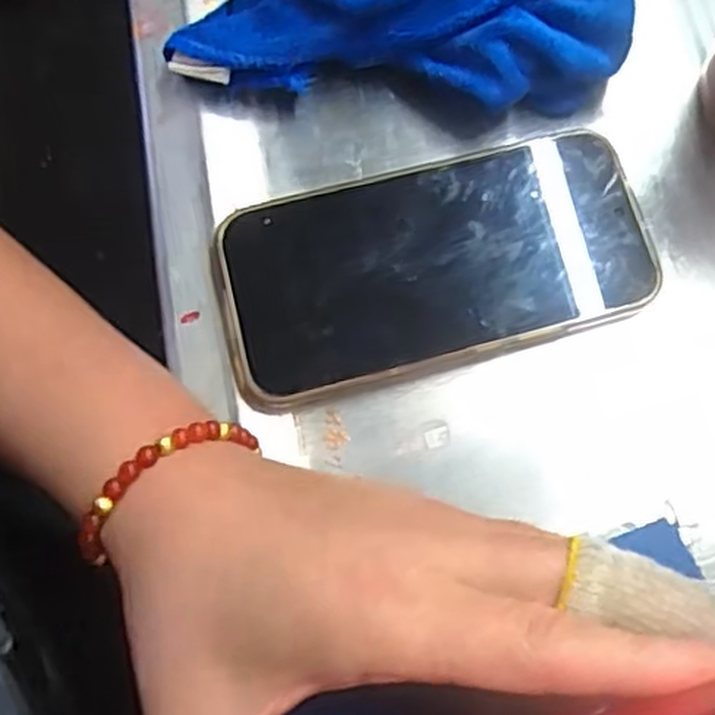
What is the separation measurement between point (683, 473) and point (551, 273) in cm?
20.1

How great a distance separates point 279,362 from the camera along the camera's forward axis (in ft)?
0.985

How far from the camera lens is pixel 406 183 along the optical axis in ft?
1.031

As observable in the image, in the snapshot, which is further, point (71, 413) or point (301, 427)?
point (301, 427)

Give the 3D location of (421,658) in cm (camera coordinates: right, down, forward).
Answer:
(1.5, 7.0, 20.2)

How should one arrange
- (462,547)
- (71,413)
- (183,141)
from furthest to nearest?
(183,141) → (71,413) → (462,547)

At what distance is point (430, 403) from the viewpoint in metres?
0.312

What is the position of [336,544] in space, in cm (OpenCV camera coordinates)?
(-0.5, 4.7, 22.0)

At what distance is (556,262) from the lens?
1.001ft

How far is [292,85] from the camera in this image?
1.068 feet

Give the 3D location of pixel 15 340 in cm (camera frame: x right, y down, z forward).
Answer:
(-10.8, -0.6, 27.3)

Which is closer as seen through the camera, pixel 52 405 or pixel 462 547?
pixel 462 547

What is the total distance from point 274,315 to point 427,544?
11.7 cm

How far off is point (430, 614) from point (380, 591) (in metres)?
0.013

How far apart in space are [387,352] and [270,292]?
49 mm

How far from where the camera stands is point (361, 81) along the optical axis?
33.4 cm

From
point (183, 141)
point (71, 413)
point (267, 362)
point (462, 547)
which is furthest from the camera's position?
point (183, 141)

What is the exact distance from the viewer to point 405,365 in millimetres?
297

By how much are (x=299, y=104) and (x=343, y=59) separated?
26 mm

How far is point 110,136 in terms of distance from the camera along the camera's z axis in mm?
1379

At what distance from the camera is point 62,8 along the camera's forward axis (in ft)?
3.835

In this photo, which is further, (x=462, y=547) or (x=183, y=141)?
(x=183, y=141)

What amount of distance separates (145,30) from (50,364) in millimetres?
153
